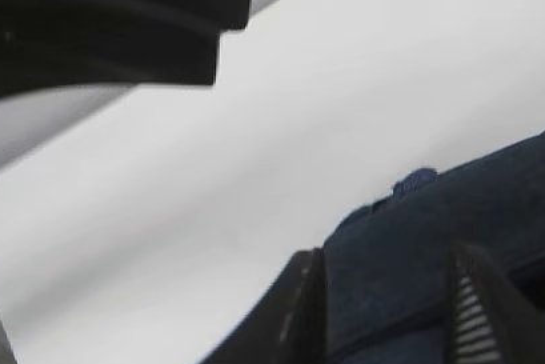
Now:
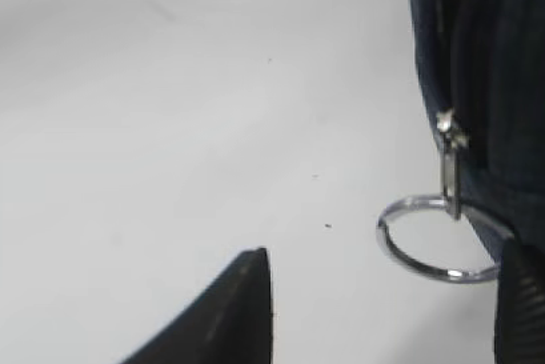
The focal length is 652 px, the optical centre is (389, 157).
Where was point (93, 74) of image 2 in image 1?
[167, 246]
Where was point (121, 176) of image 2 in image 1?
[177, 325]
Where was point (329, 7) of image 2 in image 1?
[313, 215]
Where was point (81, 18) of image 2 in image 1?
[163, 198]
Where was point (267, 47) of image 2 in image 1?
[272, 241]
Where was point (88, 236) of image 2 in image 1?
out of view
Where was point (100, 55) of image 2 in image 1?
[173, 231]
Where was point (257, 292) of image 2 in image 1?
on the gripper
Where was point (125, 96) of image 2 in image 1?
[185, 266]
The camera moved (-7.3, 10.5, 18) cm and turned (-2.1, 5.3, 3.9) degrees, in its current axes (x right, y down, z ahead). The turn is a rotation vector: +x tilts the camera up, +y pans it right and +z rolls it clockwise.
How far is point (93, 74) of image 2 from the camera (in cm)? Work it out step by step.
Same point in image 1: (167, 246)
Lens distortion: small
Corrected for the turn = (167, 246) rotated by (2.1, -5.3, -3.9) degrees = (105, 242)
Shift in y = 242 - 74 = 168 px
Pixels from centre = 242 - 157 = 85 px
Depth = (focal length * move down - pixels from centre * move ahead) / shift = (652 * 10.5 - 85 * 18) / 168 = (6846 - 1530) / 168 = 5316 / 168 = 31.6 cm
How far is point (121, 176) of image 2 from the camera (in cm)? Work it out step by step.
Same point in image 1: (177, 325)
Lens distortion: small
Corrected for the turn = (177, 325) rotated by (2.1, -5.3, -3.9) degrees = (122, 321)
Shift in y = 321 - 176 = 145 px
Pixels from centre = 321 - 157 = 164 px
Depth = (focal length * move down - pixels from centre * move ahead) / shift = (652 * 10.5 - 164 * 18) / 145 = (6846 - 2952) / 145 = 3894 / 145 = 26.9 cm
